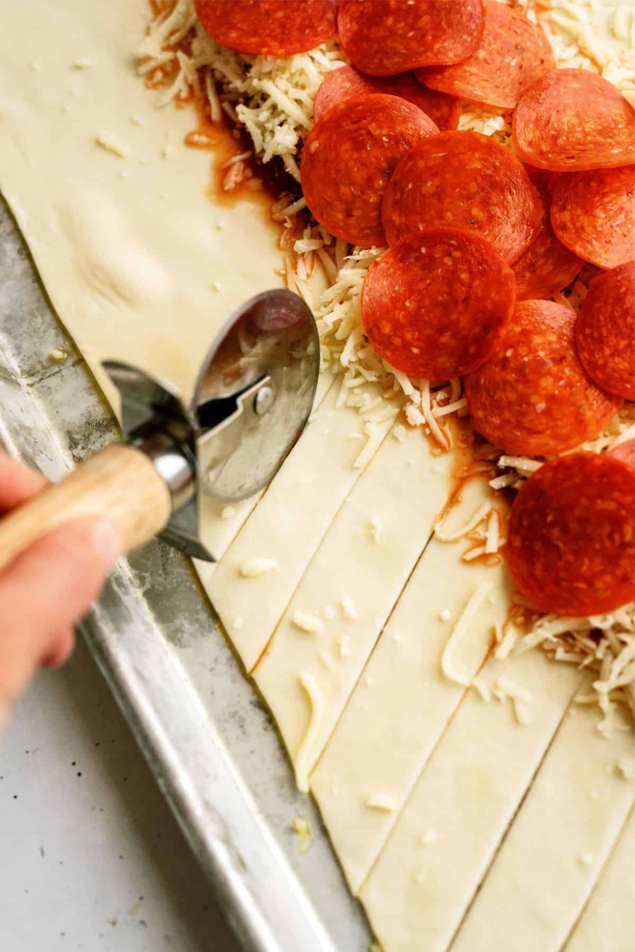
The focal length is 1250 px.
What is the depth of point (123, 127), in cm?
39.5
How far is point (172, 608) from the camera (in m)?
0.36
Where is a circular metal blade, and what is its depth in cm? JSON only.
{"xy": [255, 393], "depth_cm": 32.3}
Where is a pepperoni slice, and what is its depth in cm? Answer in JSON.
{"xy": [538, 386], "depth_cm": 33.4}
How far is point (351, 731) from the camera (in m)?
0.34
